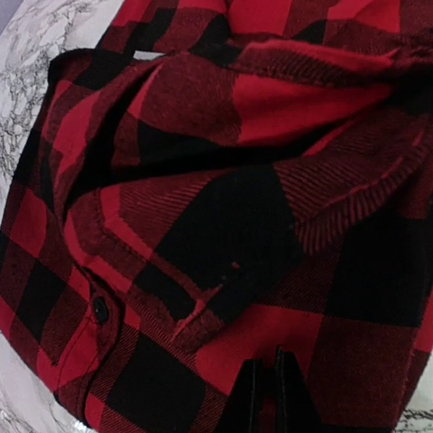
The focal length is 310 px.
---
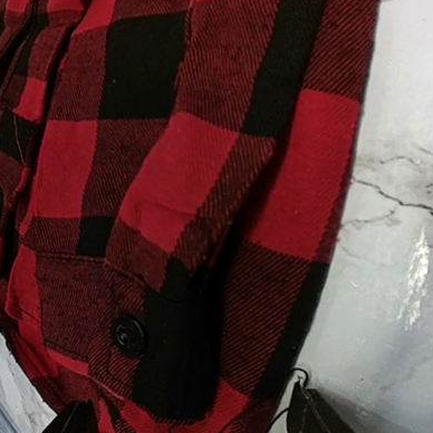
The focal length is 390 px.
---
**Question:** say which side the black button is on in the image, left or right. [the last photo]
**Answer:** left

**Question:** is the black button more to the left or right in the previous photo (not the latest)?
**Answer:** left

